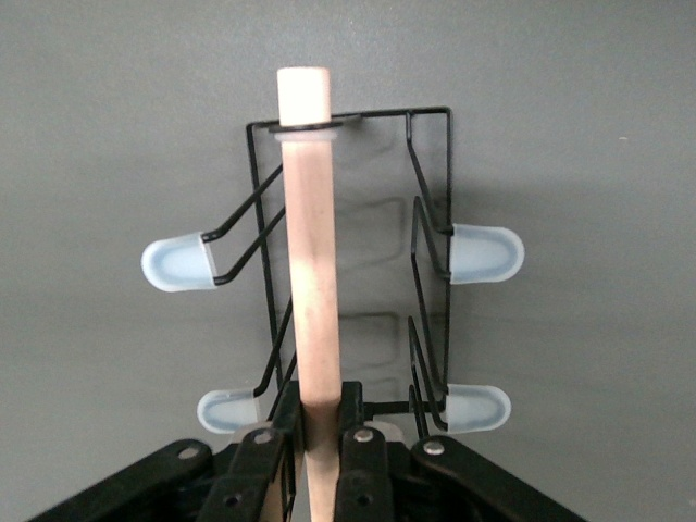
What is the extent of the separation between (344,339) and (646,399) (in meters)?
0.236

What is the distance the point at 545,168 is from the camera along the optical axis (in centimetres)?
27.3

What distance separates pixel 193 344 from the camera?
1.095 ft

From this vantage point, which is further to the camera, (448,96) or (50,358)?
(50,358)

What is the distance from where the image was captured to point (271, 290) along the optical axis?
1.025 feet

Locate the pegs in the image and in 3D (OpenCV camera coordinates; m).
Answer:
(179, 265), at (-0.055, 0.000, 0.135)

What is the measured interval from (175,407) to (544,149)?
0.345 metres

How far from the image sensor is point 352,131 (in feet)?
0.900

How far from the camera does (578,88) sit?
25.7cm

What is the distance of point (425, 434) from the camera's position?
12.87 inches

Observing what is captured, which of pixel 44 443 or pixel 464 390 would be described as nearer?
pixel 464 390

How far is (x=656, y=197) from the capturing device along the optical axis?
0.273 metres

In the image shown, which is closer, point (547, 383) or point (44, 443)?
point (547, 383)

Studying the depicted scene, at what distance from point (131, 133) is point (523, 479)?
0.405 meters

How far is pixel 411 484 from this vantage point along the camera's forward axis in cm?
10.8

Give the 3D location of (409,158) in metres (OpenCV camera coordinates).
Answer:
(0.038, -0.071, 0.277)

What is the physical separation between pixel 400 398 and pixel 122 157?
10.72 inches

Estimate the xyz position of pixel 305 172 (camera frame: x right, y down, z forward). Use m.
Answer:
(-0.013, -0.026, 0.116)
